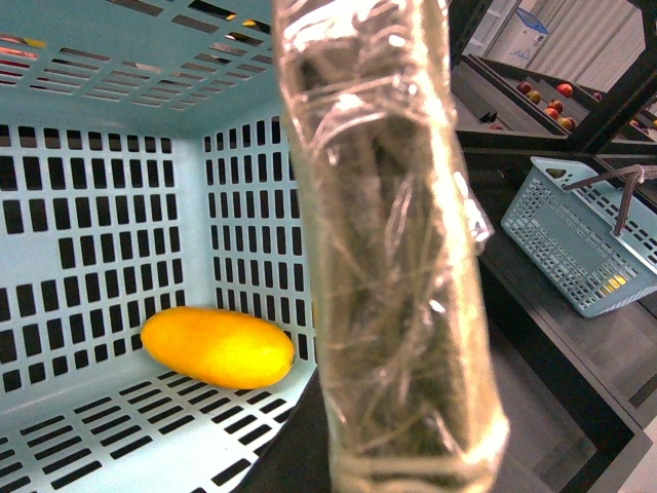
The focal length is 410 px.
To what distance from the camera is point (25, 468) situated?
0.805 feet

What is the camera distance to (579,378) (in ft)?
2.334

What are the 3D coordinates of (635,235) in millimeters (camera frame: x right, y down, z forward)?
(822, -45, 1083)

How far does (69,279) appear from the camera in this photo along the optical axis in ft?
0.976

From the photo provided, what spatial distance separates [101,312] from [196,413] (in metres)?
0.113

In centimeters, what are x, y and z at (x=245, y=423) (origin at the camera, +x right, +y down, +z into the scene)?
(-5.6, 11.7, 28.0)

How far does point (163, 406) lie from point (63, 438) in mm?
63

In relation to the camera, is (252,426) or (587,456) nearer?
(252,426)

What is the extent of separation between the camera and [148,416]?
0.285 m

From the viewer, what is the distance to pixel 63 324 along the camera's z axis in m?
0.299

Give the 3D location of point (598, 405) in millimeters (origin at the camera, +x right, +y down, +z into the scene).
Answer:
(462, 260, 691)

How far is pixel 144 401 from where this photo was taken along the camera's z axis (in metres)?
0.301

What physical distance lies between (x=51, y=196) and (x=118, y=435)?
16.9 cm

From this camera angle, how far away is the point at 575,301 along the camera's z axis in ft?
3.342

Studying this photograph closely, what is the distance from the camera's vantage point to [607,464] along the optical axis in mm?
620

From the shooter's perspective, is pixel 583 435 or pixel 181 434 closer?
pixel 181 434

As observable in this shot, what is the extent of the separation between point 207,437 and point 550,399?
0.688 metres

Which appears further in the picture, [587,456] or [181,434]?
[587,456]

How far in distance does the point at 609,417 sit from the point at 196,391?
703mm

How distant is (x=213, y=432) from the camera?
271 millimetres

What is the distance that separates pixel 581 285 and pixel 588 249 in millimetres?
91
